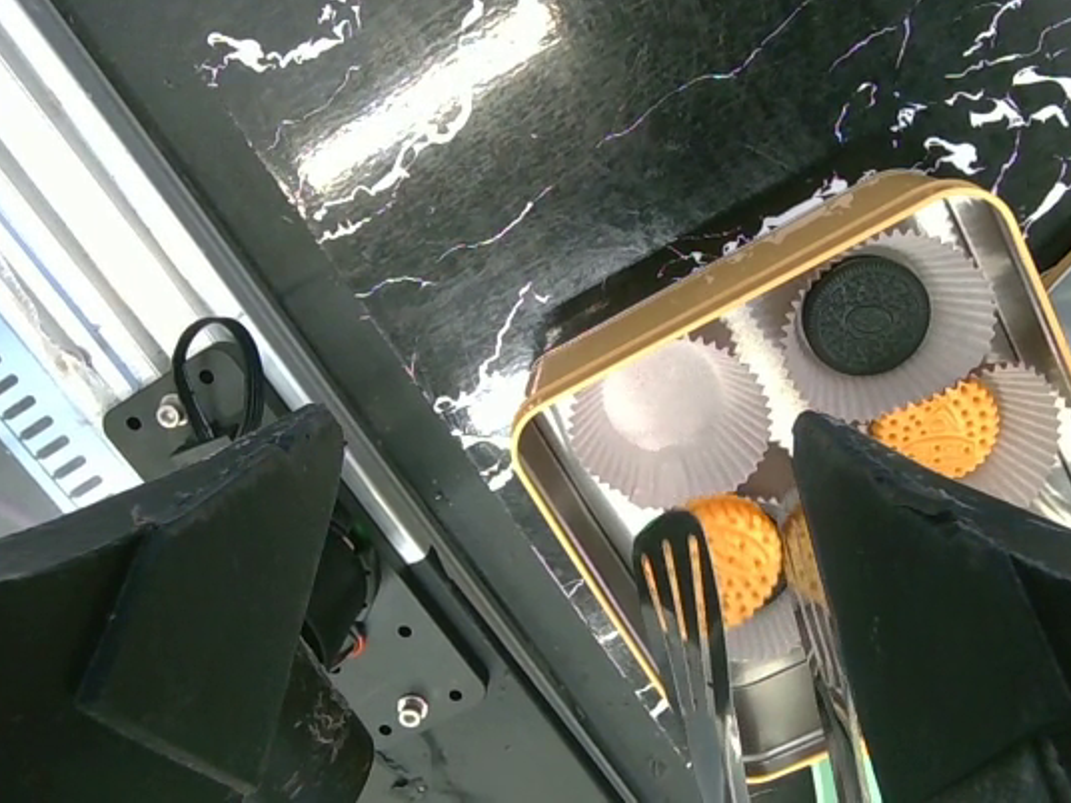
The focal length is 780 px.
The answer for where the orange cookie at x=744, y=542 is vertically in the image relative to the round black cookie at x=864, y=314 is down.
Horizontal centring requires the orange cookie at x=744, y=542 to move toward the left.
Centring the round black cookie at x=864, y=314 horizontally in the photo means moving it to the left.
